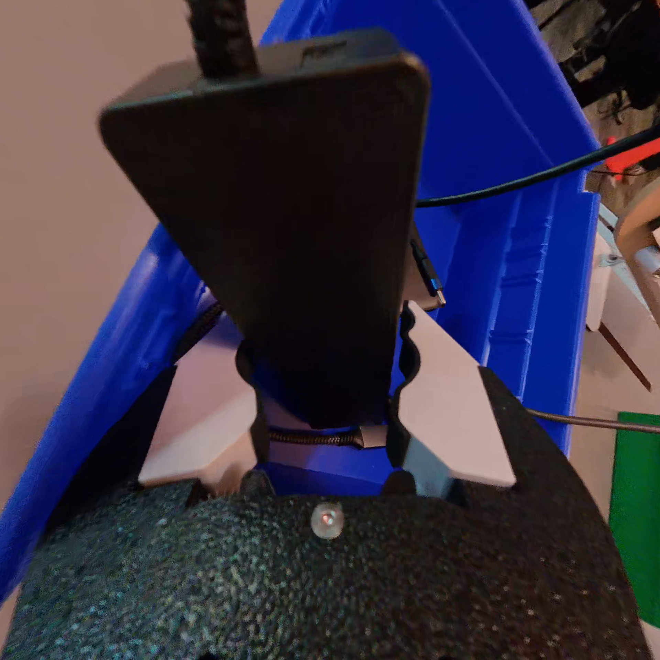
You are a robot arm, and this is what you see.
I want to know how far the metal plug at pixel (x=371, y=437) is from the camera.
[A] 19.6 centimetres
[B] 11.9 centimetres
A
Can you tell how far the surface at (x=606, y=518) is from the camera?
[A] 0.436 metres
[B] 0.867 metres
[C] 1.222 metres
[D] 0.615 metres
A
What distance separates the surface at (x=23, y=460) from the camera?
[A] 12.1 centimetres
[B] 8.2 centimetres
A
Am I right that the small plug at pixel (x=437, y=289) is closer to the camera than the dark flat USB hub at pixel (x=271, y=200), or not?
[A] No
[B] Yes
A
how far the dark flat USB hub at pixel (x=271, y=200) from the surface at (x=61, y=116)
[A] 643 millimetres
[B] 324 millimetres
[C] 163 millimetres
C
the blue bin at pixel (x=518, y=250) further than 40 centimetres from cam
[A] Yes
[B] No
B
